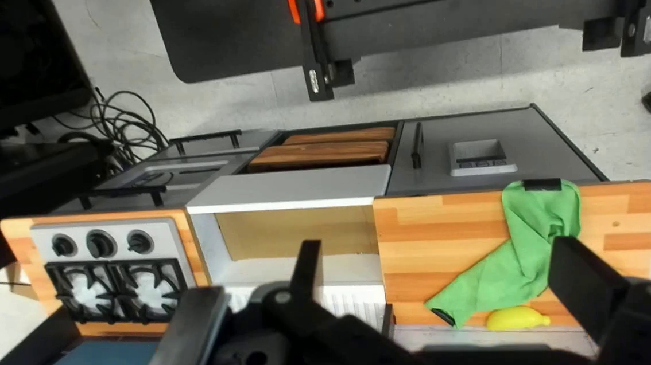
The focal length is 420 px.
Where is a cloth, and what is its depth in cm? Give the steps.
Location: (499, 281)
Endpoints: (468, 319), (565, 180)
Apparent size = sqrt((565 - 468)^2 + (319 - 180)^2) = 169 px
True size ≈ 27.2 cm
Depth = focal length * true size / apparent size = 420 * 27.2 / 169 = 67.6 cm
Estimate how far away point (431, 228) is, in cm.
65.5
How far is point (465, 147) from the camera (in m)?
0.864
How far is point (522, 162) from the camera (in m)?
0.756
